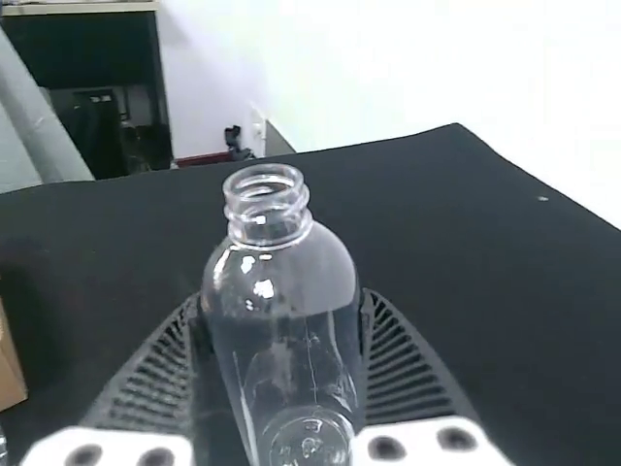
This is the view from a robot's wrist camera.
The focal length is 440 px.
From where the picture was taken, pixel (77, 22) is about 1.302 metres away.
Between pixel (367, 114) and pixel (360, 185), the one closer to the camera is pixel (360, 185).
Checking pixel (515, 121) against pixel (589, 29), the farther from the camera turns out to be pixel (515, 121).
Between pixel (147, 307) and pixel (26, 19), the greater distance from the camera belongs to pixel (26, 19).
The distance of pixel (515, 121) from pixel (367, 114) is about 0.306 metres.
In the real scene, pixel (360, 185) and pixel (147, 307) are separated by 0.233 metres, point to point.
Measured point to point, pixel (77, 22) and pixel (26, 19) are 0.131 metres apart.
